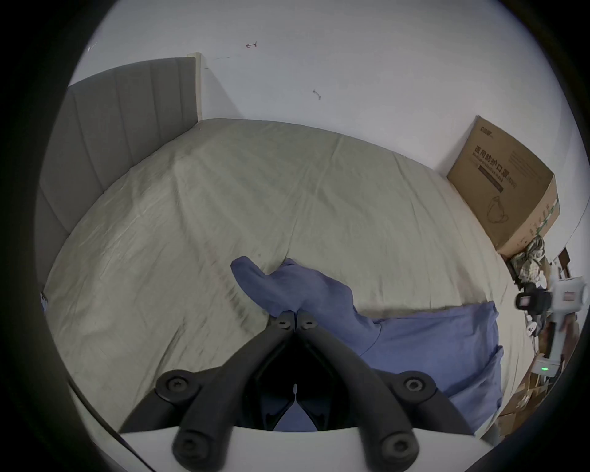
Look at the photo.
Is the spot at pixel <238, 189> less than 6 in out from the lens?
No
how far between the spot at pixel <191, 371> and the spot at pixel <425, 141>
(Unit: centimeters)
120.8 cm
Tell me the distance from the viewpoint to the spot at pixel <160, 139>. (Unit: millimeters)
461 mm
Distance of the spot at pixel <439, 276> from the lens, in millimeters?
272 mm
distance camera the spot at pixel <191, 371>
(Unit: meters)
0.132 m
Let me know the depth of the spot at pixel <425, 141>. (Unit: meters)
0.689 m
